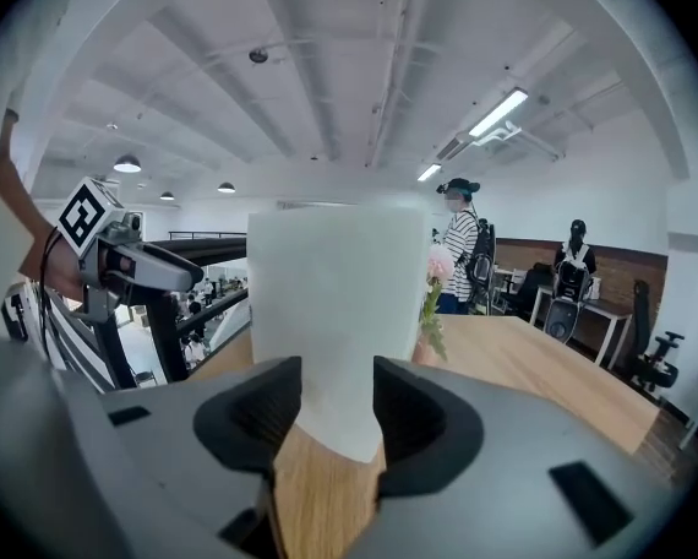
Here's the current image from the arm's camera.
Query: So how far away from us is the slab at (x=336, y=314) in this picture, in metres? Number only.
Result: 0.187
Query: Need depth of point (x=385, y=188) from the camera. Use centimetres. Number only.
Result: 557.8
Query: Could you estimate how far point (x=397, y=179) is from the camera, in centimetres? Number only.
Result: 548.2
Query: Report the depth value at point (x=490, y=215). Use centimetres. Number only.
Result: 367.2
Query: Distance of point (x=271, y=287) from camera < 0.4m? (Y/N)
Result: Y
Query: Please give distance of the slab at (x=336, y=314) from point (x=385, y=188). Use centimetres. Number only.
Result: 628.8
